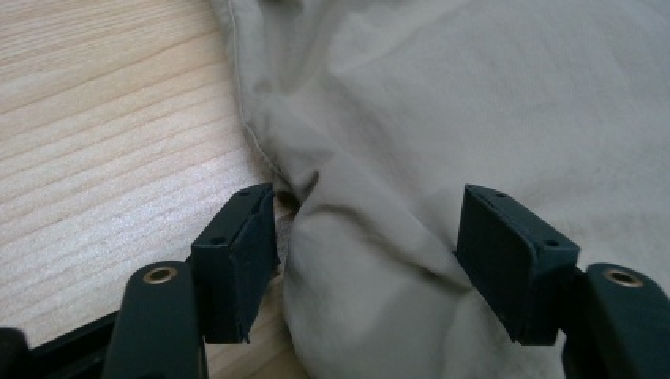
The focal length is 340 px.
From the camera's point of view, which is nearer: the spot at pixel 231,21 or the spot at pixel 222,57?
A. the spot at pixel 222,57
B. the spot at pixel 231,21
B
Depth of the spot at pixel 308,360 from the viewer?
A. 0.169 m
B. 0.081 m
B
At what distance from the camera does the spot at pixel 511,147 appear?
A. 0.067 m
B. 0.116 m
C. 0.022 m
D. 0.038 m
B
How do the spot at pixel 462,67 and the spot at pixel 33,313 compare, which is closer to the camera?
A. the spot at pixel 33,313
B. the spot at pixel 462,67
A
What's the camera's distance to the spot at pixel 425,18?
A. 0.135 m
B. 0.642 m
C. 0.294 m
A
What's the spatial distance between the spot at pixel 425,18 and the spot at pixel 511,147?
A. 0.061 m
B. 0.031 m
A
